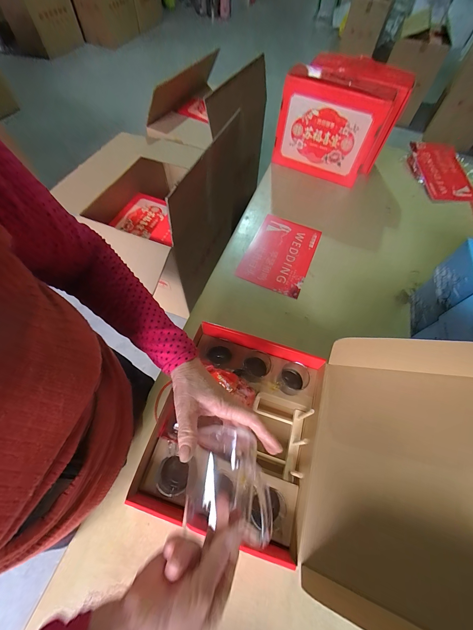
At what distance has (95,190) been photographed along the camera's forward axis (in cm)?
120.7

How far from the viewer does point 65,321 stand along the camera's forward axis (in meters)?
0.238

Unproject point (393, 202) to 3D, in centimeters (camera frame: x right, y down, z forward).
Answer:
(54.1, -39.0, 88.2)

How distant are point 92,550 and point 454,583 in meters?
0.538

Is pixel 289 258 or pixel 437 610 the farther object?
pixel 289 258

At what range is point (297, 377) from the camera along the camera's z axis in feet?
1.907

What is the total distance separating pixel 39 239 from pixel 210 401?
9.85 inches

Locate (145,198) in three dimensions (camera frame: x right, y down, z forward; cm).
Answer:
(-42.6, -54.3, 118.9)

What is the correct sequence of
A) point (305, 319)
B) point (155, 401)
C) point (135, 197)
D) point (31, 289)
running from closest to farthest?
point (31, 289), point (155, 401), point (305, 319), point (135, 197)

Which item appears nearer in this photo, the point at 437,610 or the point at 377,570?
the point at 437,610

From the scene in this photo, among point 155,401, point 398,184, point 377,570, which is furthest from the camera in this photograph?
point 398,184

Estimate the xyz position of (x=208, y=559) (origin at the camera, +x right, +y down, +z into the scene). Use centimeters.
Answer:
(-2.7, 23.4, 24.4)

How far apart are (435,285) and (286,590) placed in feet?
2.301

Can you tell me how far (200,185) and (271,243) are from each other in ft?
1.897

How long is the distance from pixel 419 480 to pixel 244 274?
58.3cm

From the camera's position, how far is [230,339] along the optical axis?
0.570m

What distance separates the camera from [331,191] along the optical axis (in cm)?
98.6

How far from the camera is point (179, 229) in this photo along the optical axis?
4.602 feet

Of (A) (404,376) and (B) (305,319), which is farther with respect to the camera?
(B) (305,319)

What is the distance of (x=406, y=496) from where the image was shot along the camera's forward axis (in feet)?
1.196

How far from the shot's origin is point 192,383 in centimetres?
32.4

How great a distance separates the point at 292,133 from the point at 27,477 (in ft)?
3.565

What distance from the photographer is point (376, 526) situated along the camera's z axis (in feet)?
1.185
